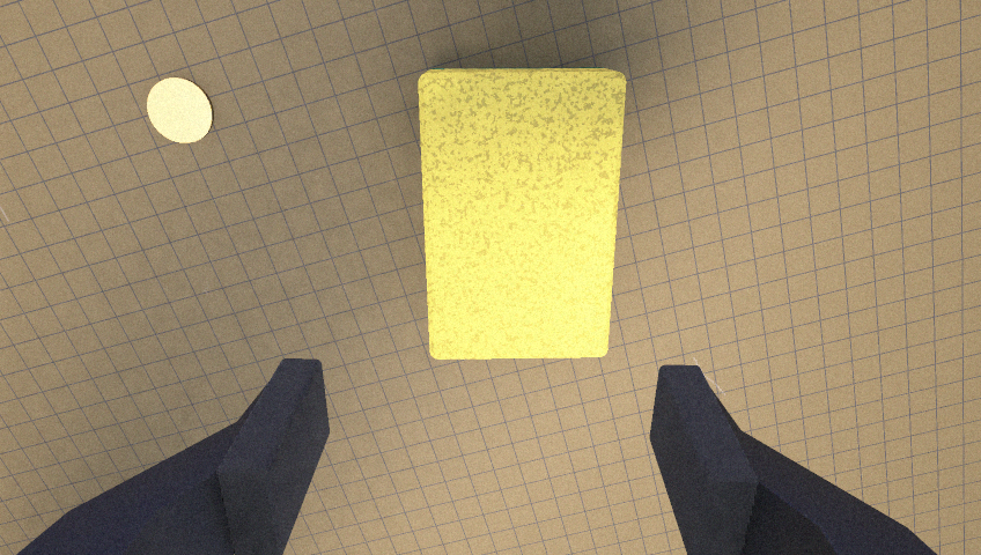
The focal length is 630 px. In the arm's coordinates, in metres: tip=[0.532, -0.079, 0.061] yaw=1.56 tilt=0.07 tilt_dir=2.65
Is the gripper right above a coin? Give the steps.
Coin: at (179, 110)
Where the gripper would land: (484, 235)
Offset right in the image ~ -0.113 m
Offset up in the image ~ 0.038 m
Image right, in the arm's axes = (cos(yaw), sin(yaw)) = (cos(1.56), sin(1.56)) = (0.011, 1.000)
Image up, in the arm's axes = (-sin(yaw), cos(yaw)) = (-1.000, 0.011)
Move = offset right * image right + offset up * image up = -0.113 * (0.011, 1.000) + 0.038 * (-1.000, 0.011) = (-0.039, -0.113) m
Goal = tip + move = (0.532, -0.079) + (-0.039, -0.113) = (0.493, -0.192) m
Length of the move = sqrt((-0.039)**2 + (-0.113)**2) = 0.120 m
Lined up (within 0.02 m)? 0.120 >= 0.02, so no
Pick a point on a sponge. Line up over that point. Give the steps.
Sponge: at (519, 208)
Where the gripper would land: (484, 235)
Offset right in the image ~ 0.012 m
Offset up in the image ~ 0.009 m
Image right, in the arm's axes = (cos(yaw), sin(yaw)) = (cos(1.56), sin(1.56)) = (0.011, 1.000)
Image up, in the arm's axes = (-sin(yaw), cos(yaw)) = (-1.000, 0.011)
Move = offset right * image right + offset up * image up = 0.012 * (0.011, 1.000) + 0.009 * (-1.000, 0.011) = (-0.009, 0.012) m
Goal = tip + move = (0.532, -0.079) + (-0.009, 0.012) = (0.523, -0.067) m
Length of the move = sqrt((-0.009)**2 + 0.012**2) = 0.015 m
Lined up already (within 0.02 m)? 0.015 < 0.02, so yes
